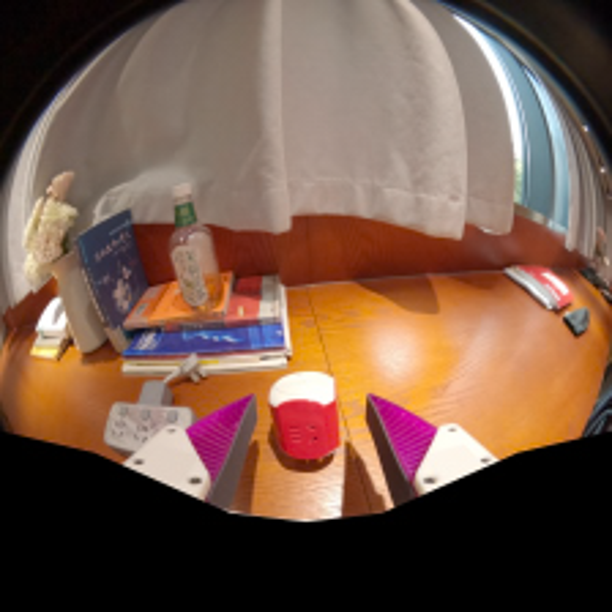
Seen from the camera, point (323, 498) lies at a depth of 176 mm.
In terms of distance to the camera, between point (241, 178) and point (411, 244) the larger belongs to point (411, 244).
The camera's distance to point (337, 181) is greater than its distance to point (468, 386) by 130 mm.
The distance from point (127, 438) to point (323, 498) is 233 mm.
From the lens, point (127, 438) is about 184 mm away.
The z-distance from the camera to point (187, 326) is 366 mm.
